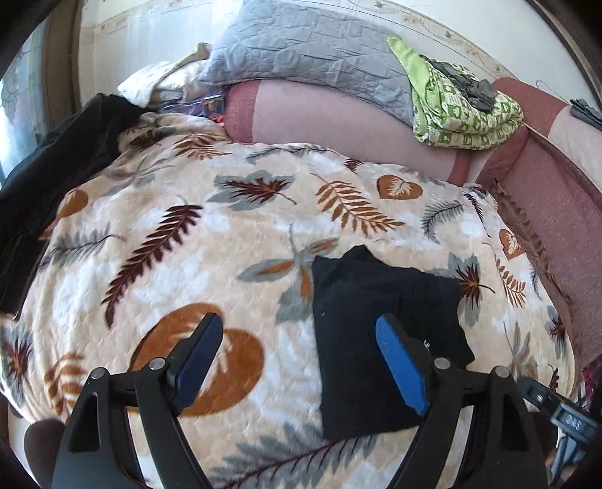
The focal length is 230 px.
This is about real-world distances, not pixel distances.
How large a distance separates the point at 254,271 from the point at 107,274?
0.196 metres

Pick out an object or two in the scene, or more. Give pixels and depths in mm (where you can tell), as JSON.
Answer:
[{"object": "dark garment", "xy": [42, 180]}, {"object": "grey quilt", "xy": [312, 61], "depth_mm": 432}, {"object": "black pants", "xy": [361, 323], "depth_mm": 192}, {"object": "leaf-patterned blanket", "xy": [157, 233], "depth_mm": 281}]

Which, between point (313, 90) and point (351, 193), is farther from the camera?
point (313, 90)

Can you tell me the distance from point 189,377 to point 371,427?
0.447 ft

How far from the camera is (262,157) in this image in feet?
1.581

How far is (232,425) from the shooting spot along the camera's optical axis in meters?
0.150

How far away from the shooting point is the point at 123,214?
0.275 metres

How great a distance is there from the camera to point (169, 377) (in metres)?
0.062

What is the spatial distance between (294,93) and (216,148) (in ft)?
0.824

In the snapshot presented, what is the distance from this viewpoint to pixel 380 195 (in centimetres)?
44.3

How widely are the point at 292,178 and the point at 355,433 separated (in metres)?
0.413

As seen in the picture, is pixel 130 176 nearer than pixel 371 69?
Yes

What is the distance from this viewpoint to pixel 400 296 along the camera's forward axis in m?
0.220

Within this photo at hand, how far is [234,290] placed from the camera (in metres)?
0.250

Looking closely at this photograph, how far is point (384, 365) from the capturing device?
16.6 centimetres

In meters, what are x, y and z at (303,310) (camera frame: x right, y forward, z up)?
(0.004, 0.248, -0.064)

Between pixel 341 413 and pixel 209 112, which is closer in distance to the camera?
pixel 341 413

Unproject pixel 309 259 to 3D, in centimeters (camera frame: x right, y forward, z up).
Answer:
(1.2, 30.1, -0.9)
